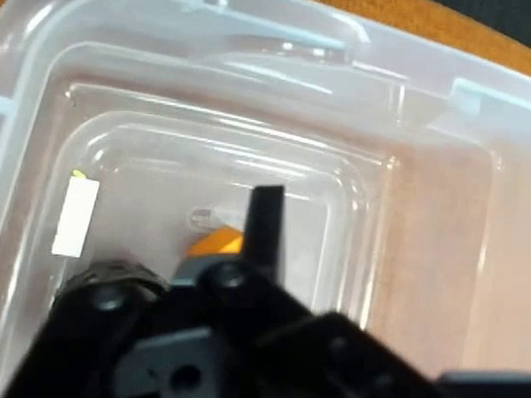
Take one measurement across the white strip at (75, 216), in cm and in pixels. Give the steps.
True size ~ 3.8 cm
Edges: (65, 256), (85, 177)
Size in the image = sqrt((85 - 65)**2 + (256 - 177)**2) = 81 px
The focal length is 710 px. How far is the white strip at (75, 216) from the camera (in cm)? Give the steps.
Distance = focal length * true size / size in the image = 710 * 3.8 / 81 = 33.3 cm
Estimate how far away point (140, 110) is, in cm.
35.5
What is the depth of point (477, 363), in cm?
35.6
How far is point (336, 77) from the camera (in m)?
0.299
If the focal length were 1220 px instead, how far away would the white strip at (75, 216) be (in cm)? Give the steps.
Distance = focal length * true size / size in the image = 1220 * 3.8 / 81 = 57.2 cm
